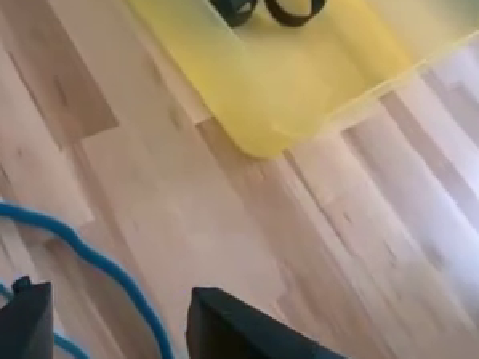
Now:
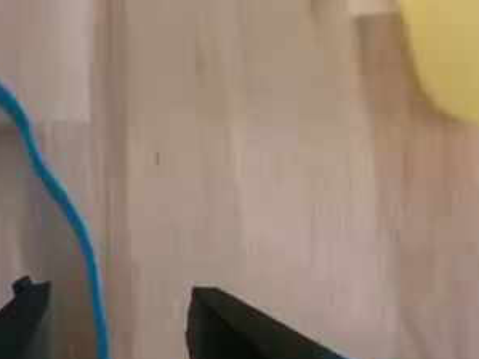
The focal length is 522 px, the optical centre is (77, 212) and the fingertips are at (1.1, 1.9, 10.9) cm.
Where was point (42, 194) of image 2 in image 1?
[89, 267]
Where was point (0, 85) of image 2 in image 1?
[46, 216]
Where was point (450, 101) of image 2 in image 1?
[254, 151]
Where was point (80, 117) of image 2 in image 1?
[89, 218]
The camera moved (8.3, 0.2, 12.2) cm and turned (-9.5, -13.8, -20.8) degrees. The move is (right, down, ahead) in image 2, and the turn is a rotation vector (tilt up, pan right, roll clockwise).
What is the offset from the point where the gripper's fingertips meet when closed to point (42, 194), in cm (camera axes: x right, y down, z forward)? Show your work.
In image 1: (89, 267)
Lens distortion: small
Corrected for the turn = (89, 267) rotated by (9.5, 13.8, 20.8) degrees = (210, 206)
Disparity in x = 210 − 42 = 168 px
Pixels from centre = 210 − 77 = 133 px
Depth = (focal length × move right − pixels from centre × move ahead) / disparity = (522 × 8.3 − 133 × 12.2) / 168 = (4332.6 − 1622.6) / 168 = 2710 / 168 = 16.1 cm
Right of the camera = (x − centre x) × depth / focal length = (42 − 77) × 16.1 / 522 = -1.1 cm
Down from the camera = (y − centre y) × depth / focal length = (194 − 212) × 16.1 / 522 = -0.6 cm
From the fingertips = (right, down, depth) − fingertips = (-1.1, -0.6, 16.1) − (1.1, 1.9, 10.9) = (-2.2, -2.5, 5.2) cm
Between the fingers? no
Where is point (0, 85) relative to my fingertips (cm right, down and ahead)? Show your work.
In image 1: (46, 216)
Lens distortion: small
Corrected for the turn = (46, 216) rotated by (9.5, 13.8, 20.8) degrees = (187, 141)
Disparity in x = 187 − 0 = 187 px
Pixels from centre = 187 − 77 = 110 px
Depth = (focal length × move right − pixels from centre × move ahead) / disparity = (522 × 8.3 − 110 × 12.2) / 187 = (4332.6 − 1342) / 187 = 2990.6 / 187 = 16.0 cm
Right of the camera = (x − centre x) × depth / focal length = (0 − 77) × 16.0 / 522 = -2.4 cm
Down from the camera = (y − centre y) × depth / focal length = (85 − 212) × 16.0 / 522 = -3.9 cm
From the fingertips = (right, down, depth) − fingertips = (-2.4, -3.9, 16.0) − (1.1, 1.9, 10.9) = (-3.5, -5.8, 5.1) cm
Between the fingers? no
